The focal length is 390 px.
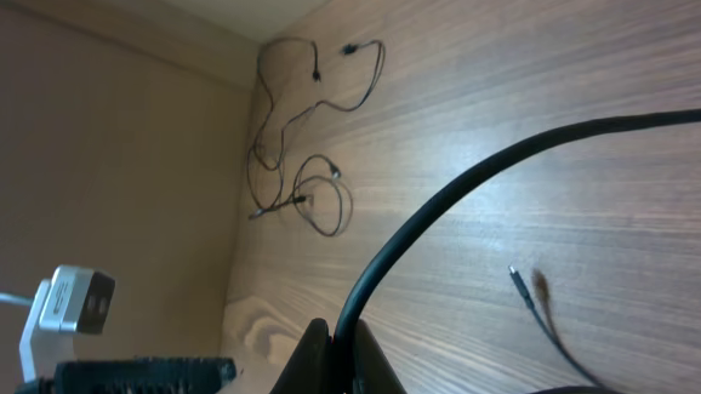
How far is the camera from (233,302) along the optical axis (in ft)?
2.71

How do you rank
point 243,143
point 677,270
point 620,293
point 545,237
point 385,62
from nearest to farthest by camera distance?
1. point 677,270
2. point 620,293
3. point 545,237
4. point 385,62
5. point 243,143

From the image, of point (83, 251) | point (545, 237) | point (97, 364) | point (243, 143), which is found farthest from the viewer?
point (243, 143)

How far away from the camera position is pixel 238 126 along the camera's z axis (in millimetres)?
865

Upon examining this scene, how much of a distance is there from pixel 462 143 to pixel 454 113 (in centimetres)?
4.0

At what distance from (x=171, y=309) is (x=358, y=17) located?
661 millimetres

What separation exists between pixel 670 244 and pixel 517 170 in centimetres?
13.5

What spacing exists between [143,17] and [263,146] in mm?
334

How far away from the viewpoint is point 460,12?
18.60 inches

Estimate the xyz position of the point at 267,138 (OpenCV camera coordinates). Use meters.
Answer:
(-0.172, -0.120, 0.805)

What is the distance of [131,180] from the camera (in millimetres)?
737

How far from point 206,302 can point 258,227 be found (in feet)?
0.70

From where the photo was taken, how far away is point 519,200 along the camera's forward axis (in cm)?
38.7

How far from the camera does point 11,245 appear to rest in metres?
0.63

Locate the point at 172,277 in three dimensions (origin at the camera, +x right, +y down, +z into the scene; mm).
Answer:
(-362, 163, 790)

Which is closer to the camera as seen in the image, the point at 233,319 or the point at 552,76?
the point at 552,76

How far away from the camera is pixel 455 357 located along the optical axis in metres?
0.41

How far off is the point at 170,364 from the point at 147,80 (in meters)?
0.69

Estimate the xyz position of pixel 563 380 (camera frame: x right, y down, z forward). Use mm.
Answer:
(179, 155, 336)

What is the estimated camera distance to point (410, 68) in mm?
523

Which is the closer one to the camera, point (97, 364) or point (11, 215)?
point (97, 364)

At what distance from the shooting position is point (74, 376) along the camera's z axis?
19.5cm

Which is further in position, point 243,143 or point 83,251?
point 243,143
